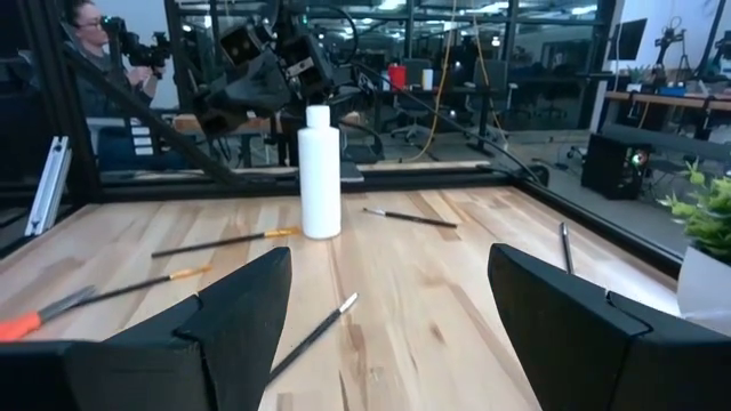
### Would sliding the potted plant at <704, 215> rightward in the image start closing the horizontal gap to the bottle at <318, 137>? Answer in JSON.
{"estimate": "no"}

### If you nudge a selection box from the potted plant to the bottle at <318, 137> on this image using arrow keys, do you press left or right? Answer in JSON.
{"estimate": "left"}

### Which of the bottle at <318, 137> or the potted plant could a straight wire from the camera reach only using the longer length? Answer in JSON.
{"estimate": "the bottle"}

### Suppose a depth-based mist overlay is applied to the picture. Which of the potted plant or the bottle at <318, 137> would be hidden less by the mist? Answer in JSON.
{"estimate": "the potted plant"}

